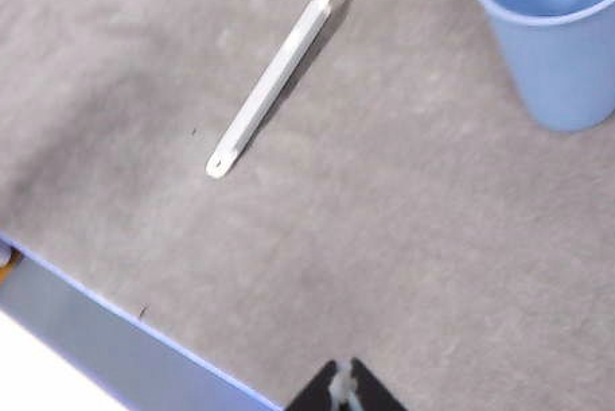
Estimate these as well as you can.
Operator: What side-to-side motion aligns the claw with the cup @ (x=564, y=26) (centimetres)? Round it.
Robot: right: 10
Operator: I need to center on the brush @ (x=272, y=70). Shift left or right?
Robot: left
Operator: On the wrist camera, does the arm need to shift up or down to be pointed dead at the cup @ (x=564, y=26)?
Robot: up
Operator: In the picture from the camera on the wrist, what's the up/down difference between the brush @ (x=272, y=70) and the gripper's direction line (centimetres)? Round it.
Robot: up: 4
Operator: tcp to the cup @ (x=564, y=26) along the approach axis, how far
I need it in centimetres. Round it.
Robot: 19
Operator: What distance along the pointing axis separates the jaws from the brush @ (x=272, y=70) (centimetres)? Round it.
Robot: 38
